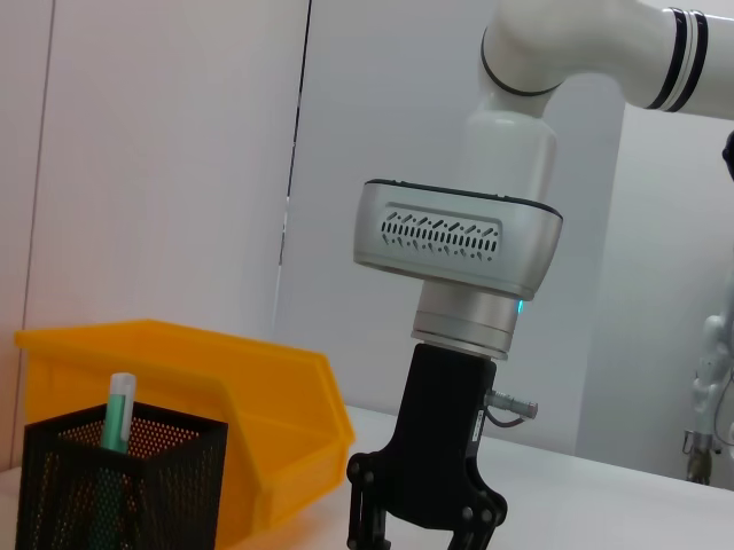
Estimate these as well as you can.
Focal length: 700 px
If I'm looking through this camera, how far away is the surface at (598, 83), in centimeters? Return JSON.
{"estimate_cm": 80.8}

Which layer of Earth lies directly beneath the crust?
The mantle

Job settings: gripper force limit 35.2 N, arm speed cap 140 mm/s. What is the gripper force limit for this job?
35.2 N

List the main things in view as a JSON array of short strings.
["robot arm", "black gripper", "plastic bin", "mesh holder", "pen-like object", "wall", "table"]

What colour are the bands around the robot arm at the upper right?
Black

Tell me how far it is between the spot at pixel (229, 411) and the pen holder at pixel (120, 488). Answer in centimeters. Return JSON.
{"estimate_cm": 11.6}

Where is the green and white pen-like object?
It is standing in the black mesh holder.

